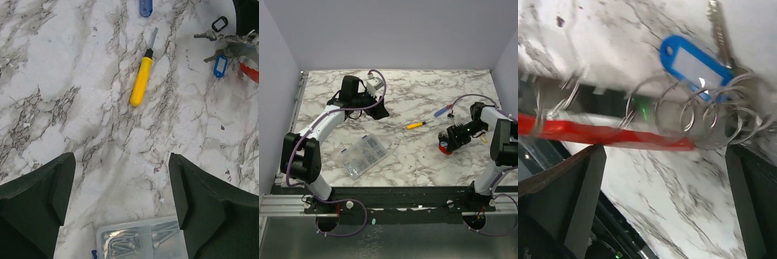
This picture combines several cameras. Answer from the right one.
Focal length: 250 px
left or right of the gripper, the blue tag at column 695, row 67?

right

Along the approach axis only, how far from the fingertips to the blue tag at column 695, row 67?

approximately 3.0 cm

